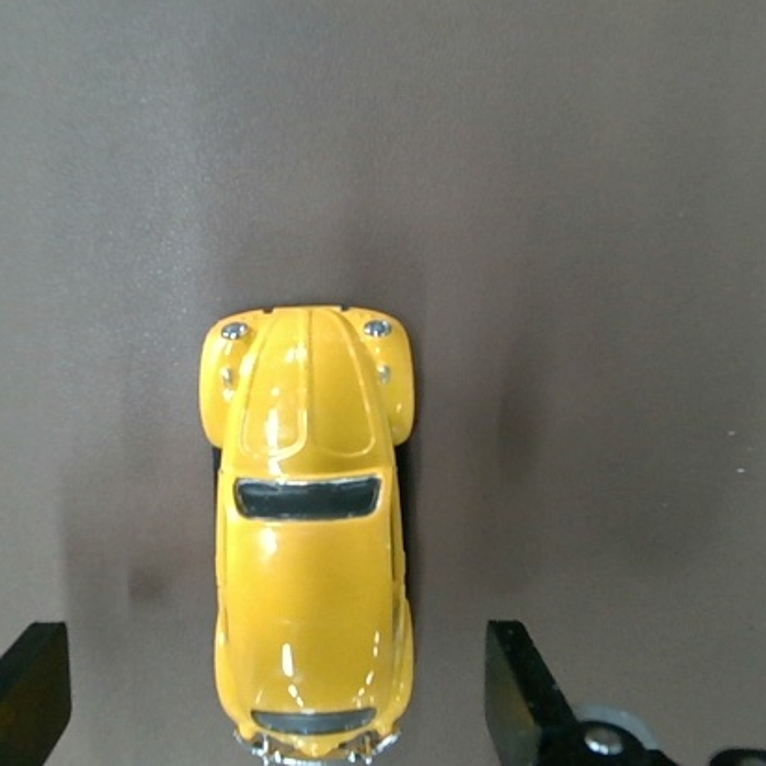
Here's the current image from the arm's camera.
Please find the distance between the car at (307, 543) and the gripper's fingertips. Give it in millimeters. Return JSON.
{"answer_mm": 34}

